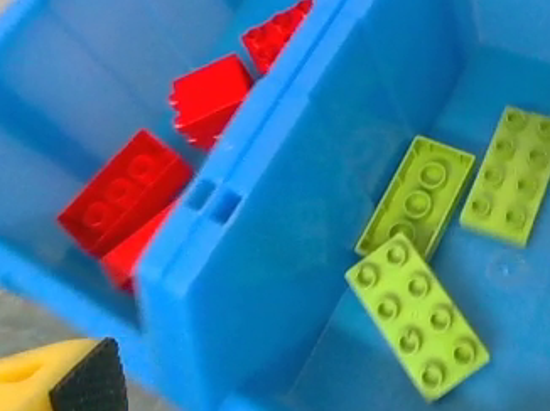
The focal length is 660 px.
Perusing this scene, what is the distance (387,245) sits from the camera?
28.9 cm

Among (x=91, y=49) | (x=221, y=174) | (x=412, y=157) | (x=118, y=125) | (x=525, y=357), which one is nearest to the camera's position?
(x=221, y=174)

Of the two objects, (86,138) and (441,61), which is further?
(86,138)

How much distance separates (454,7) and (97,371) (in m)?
0.256

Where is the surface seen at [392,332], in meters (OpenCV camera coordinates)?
(0.050, 0.053, 0.281)

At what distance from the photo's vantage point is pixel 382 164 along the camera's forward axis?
29.8 cm

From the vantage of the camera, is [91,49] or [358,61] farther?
[91,49]

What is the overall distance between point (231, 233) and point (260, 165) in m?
0.024

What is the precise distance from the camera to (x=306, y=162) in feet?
0.798

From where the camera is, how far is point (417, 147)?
0.314 m

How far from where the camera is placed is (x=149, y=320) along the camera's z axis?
0.780ft

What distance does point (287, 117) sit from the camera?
229mm

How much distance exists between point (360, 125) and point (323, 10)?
0.164ft

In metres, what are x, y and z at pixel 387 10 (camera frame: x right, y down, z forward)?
(0.043, -0.076, 0.248)

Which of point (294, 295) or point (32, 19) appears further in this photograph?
point (32, 19)

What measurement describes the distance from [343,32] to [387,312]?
12.1 centimetres

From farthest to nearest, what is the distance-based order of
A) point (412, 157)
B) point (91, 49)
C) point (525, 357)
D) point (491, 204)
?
point (91, 49) → point (412, 157) → point (491, 204) → point (525, 357)

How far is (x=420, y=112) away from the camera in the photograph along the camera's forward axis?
31.0 cm

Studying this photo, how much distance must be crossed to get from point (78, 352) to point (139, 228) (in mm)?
265

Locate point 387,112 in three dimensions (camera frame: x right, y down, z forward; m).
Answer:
(0.049, -0.041, 0.282)

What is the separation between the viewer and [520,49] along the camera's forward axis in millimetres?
323

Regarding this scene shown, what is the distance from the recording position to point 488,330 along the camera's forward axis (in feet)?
0.924

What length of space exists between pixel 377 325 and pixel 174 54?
192 millimetres
